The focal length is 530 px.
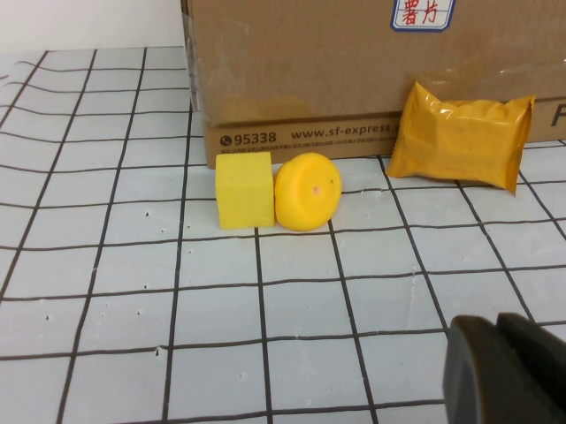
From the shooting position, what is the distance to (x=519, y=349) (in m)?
0.095

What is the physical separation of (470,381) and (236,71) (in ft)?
0.913

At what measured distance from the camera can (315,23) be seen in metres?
0.323

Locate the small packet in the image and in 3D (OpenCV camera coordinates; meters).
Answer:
(462, 134), at (0.117, -0.054, 0.346)

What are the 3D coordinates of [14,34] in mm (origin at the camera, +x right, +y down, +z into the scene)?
(-259, -180, 525)

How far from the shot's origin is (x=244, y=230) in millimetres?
344

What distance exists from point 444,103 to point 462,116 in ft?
0.051

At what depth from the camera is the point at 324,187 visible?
33.4 cm

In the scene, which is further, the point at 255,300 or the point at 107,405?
the point at 255,300

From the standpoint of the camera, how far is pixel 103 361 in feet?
0.890

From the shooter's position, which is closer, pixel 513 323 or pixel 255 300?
pixel 513 323

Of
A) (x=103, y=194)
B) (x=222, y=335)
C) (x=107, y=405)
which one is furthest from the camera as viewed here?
(x=103, y=194)

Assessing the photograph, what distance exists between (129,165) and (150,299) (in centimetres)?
13.4

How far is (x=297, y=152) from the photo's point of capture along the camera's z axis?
392mm

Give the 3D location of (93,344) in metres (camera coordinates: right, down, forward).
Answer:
(-0.097, 0.065, 0.279)

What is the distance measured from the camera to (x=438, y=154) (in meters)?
0.359

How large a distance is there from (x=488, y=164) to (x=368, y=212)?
0.280ft

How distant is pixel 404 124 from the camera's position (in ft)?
1.202
